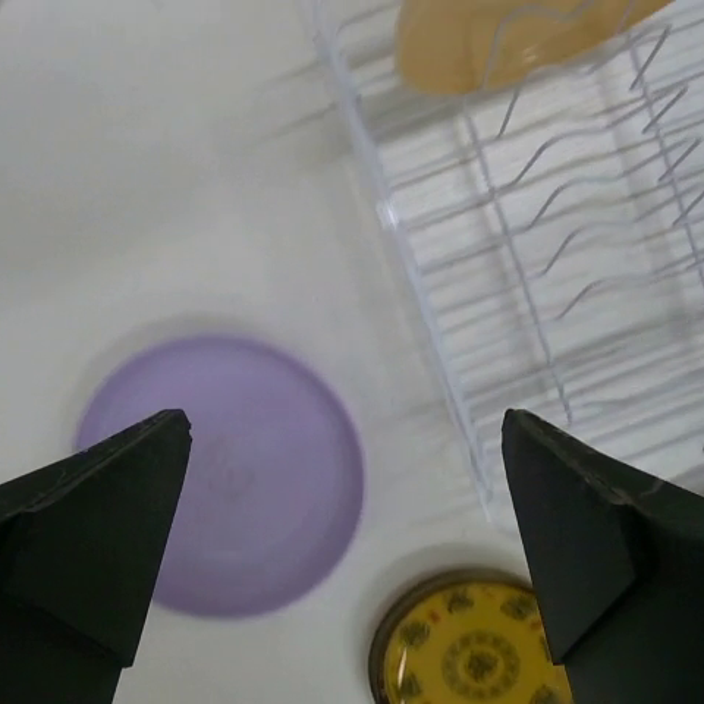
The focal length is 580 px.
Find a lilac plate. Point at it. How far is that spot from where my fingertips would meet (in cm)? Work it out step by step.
Where the fingertips would meet: pixel (340, 422), depth ≈ 14.9 cm
Lilac plate: pixel (235, 470), depth ≈ 40.4 cm
Forward = object depth - fingertip depth = 40.4 - 14.9 = 25.5 cm
Right of the fingertips ≈ -8.4 cm
Down from the fingertips ≈ 6.1 cm
Straight-line distance = sqrt(forward^2 + right^2 + down^2) = sqrt(25.5^2 + (-8.4)^2 + 6.1^2) = 27.5 cm
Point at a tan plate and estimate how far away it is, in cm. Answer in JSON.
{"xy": [506, 37], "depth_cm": 29.6}
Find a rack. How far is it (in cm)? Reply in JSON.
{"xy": [550, 294], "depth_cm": 38.9}
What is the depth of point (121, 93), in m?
0.372
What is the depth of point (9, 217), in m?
0.382
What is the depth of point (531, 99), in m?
0.372
